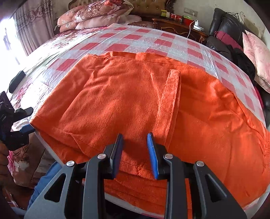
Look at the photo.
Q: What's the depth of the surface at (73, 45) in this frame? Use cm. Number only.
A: 30.5
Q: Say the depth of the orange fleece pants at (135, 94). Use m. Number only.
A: 0.144
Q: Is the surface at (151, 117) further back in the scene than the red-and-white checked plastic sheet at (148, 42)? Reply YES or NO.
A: NO
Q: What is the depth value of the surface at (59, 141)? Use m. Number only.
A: 0.110
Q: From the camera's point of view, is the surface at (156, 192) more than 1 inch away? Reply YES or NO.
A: YES
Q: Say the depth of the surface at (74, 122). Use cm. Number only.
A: 12.3
